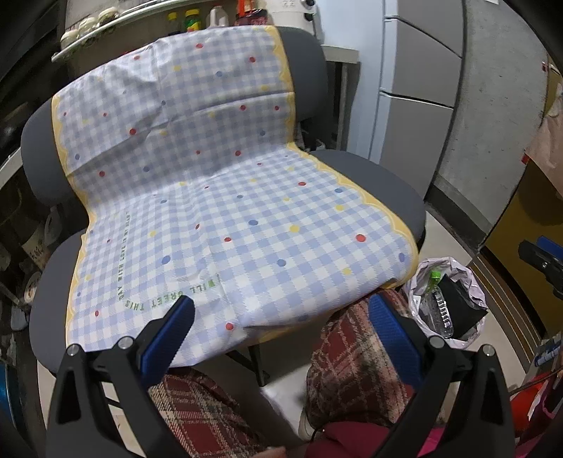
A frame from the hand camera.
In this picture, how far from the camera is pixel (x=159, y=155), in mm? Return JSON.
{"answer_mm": 406}

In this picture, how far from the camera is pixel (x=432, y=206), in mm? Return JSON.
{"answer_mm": 1047}

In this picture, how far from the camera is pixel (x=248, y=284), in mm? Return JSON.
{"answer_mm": 256}

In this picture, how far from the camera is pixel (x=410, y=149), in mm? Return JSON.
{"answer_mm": 684}

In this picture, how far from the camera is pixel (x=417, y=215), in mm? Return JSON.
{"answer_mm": 335}

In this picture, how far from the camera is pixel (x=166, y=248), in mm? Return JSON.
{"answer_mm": 293}

